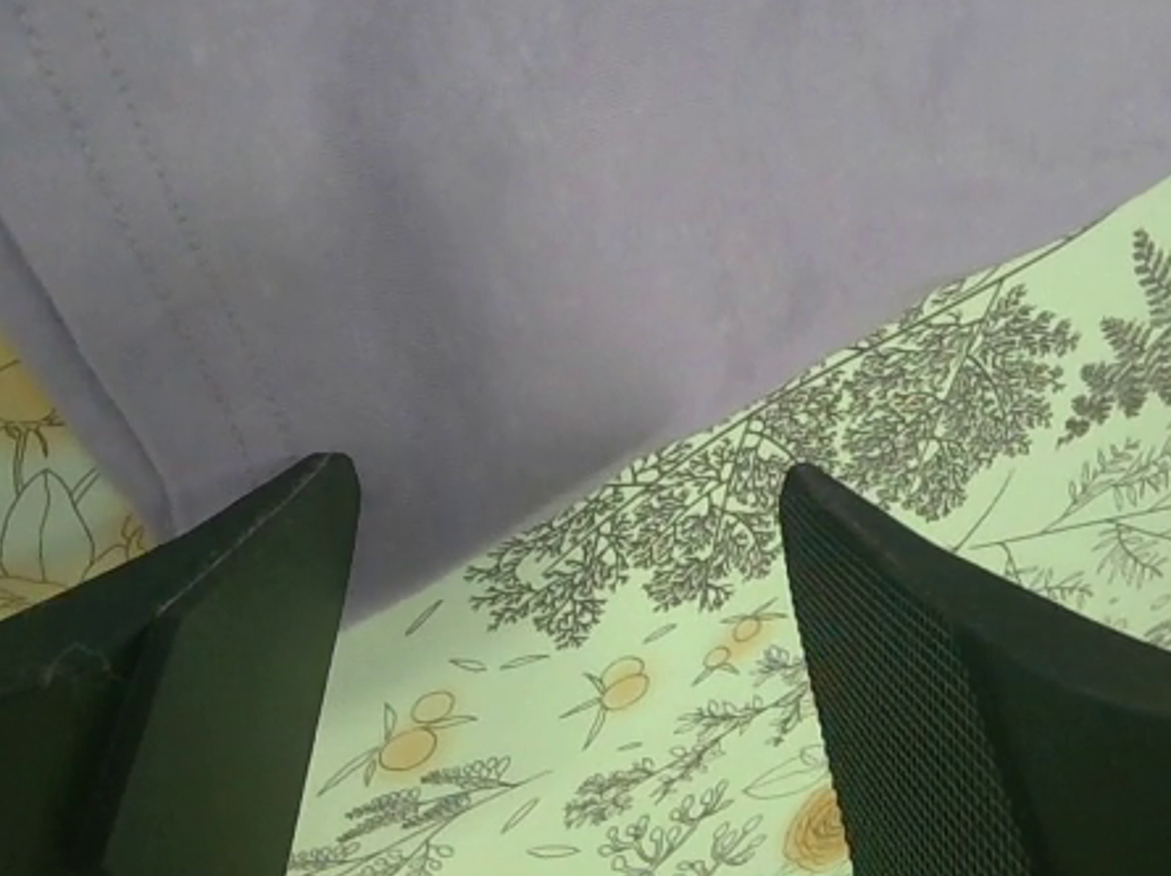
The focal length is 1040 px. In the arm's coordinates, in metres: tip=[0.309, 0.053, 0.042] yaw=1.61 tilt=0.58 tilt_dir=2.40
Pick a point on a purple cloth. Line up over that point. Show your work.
Purple cloth: pixel (446, 98)
Where the gripper would land: (491, 393)
Gap right in the image ≈ -0.005 m
Gap up in the image ≈ 0.050 m
Image right, in the arm's axes = (cos(yaw), sin(yaw)) = (cos(1.61), sin(1.61)) = (-0.039, 0.999)
Image up, in the arm's axes = (-sin(yaw), cos(yaw)) = (-0.999, -0.039)
Move = gap right · image right + gap up · image up = -0.005 · (-0.039, 0.999) + 0.050 · (-0.999, -0.039) = (-0.050, -0.007) m
Goal = tip + move = (0.309, 0.053) + (-0.050, -0.007) = (0.259, 0.046) m
Distance to move = √((-0.050)² + (-0.007)²) = 0.050 m
Lined up to begin with (within 0.02 m)? 0.050 ≥ 0.02, so no
